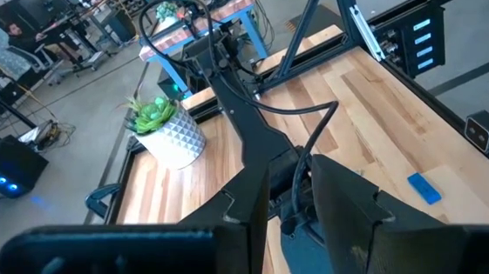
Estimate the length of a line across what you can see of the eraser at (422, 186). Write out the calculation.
True size ≈ 5.0 cm
Edges: (412, 175), (436, 201)
Size in the image = sqrt((436 - 412)^2 + (201 - 175)^2) = 35 px
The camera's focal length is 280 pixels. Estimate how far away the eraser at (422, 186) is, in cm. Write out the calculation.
Distance = focal length * true size / size in the image = 280 * 5.0 / 35 = 40.0 cm
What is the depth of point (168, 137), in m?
0.652
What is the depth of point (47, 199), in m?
2.720
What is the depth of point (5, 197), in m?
3.088
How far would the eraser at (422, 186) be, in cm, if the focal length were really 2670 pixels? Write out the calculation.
Distance = focal length * true size / size in the image = 2670 * 5.0 / 35 = 381.4 cm
